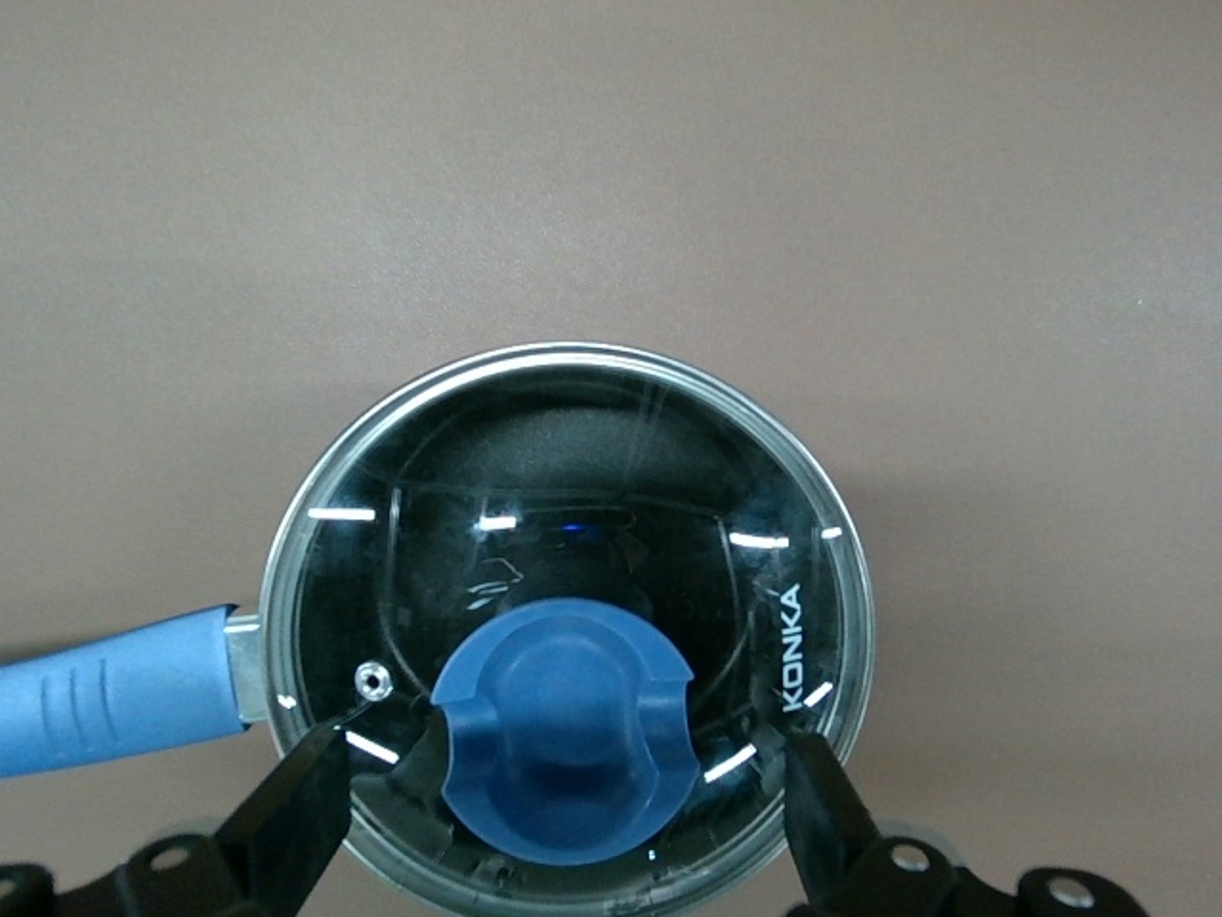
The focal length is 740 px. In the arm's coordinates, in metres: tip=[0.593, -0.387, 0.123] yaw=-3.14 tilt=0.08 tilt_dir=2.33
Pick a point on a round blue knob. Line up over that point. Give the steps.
Round blue knob: at (562, 698)
Going straight down, the gripper lands at: (570, 743)
Gap right in the picture ≈ -0.001 m
Gap up in the picture ≈ 0.010 m
Picture right, in the arm's axes = (cos(yaw), sin(yaw)) = (cos(-3.14), sin(-3.14)) = (-1.000, -0.002)
Picture up, in the arm's axes = (-sin(yaw), cos(yaw)) = (0.002, -1.000)
Move = gap right × picture right + gap up × picture up = -0.001 × (-1.000, -0.002) + 0.010 × (0.002, -1.000) = (0.001, -0.010) m
Goal = tip + move = (0.593, -0.387) + (0.001, -0.010) = (0.594, -0.397) m
Length of the move = √(0.001² + (-0.010)²) = 0.010 m
Lined up before moving (within 0.02 m)? 0.010 < 0.02, so yes
